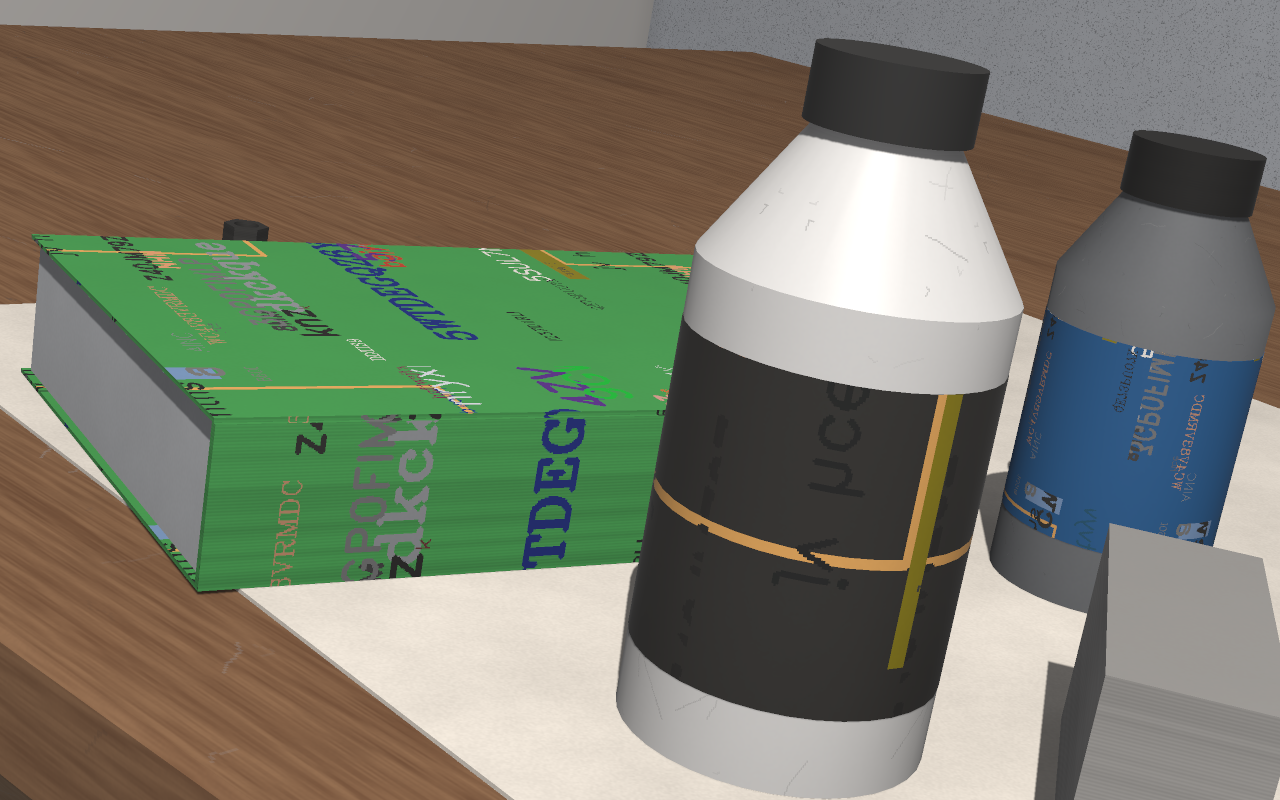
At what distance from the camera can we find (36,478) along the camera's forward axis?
0.429 meters

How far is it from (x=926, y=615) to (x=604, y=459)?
103 mm

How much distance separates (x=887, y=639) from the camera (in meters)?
0.338

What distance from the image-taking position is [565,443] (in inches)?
16.43

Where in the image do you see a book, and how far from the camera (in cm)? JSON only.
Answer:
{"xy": [363, 400], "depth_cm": 40.0}

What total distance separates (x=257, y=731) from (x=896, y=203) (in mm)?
140

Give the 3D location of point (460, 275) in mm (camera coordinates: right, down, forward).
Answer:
(-47, -32, 514)

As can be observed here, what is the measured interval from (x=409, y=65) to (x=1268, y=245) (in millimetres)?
478

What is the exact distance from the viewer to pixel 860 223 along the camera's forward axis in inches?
12.71

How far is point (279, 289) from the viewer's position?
47.1 cm

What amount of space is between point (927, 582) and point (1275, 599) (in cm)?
18.1

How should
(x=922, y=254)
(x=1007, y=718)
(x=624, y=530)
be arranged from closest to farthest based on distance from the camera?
(x=922, y=254) < (x=1007, y=718) < (x=624, y=530)

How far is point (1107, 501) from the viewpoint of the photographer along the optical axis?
44.6 centimetres

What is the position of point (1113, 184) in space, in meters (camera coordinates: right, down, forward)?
(0.270, -0.123, 1.127)

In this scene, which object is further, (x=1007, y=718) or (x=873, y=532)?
(x=1007, y=718)

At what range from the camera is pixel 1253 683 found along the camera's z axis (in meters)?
0.315

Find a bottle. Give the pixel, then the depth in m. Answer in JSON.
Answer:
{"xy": [1140, 369], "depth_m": 0.437}

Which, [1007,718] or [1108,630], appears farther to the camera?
[1007,718]

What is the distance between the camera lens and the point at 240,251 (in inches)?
19.69
